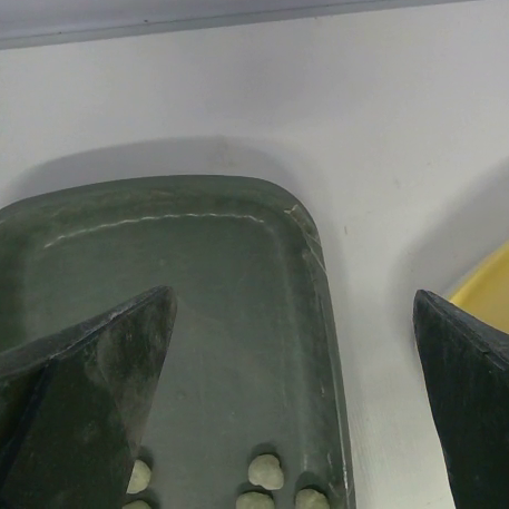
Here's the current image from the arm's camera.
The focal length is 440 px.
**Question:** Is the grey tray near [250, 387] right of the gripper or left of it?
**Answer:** left

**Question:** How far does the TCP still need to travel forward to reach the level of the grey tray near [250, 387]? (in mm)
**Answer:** 72

